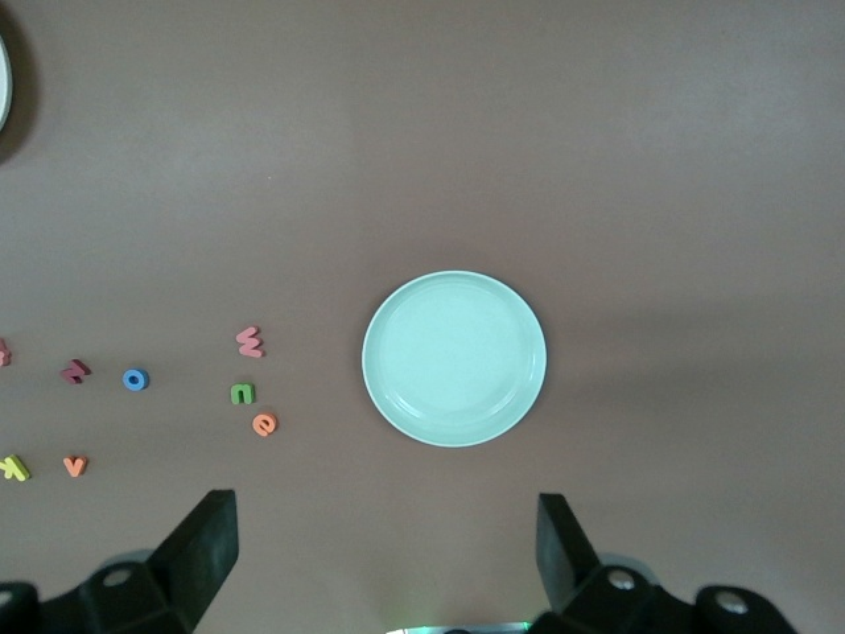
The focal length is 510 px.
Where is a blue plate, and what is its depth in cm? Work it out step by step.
Pixel: (453, 362)
Endpoints: (374, 318), (535, 399)
Size in pixels = sqrt((535 - 374)^2 + (399 - 318)^2) = 180 px
Real size: about 19.6 cm
Distance from the camera = focal length * real size / size in pixels = 510 * 19.6 / 180 = 55.5 cm
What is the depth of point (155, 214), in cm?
54.7
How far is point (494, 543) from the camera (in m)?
0.624
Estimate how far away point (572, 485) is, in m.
0.605
